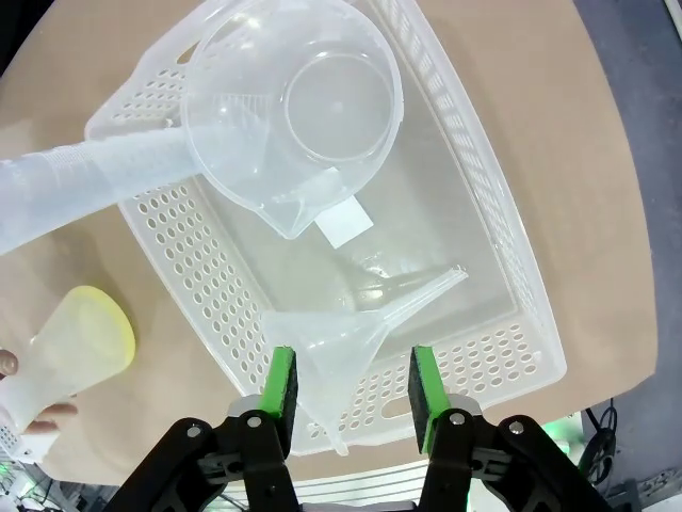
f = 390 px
Q: Figure out whether point (225, 397) or point (558, 398) is nearer the camera.
A: point (558, 398)
Q: what is distance of point (205, 453) to the camera
A: approximately 3.5 inches
Q: quick q: point (113, 428) under 40 inches from the cam? Yes or no?
A: yes
Q: Is point (585, 248) less than 5.3 inches from the camera? Yes or no?
A: no
Q: What's the 3D distance point (113, 428) to point (585, 248)?
A: approximately 23.8 inches
